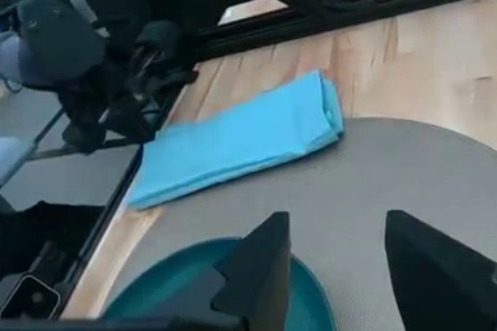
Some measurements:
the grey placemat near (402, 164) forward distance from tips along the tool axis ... 25.6 cm
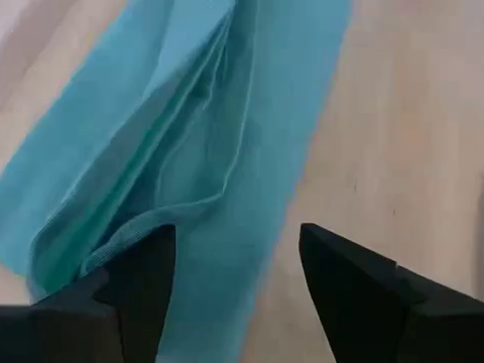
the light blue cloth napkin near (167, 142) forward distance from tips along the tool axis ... 4.6 cm
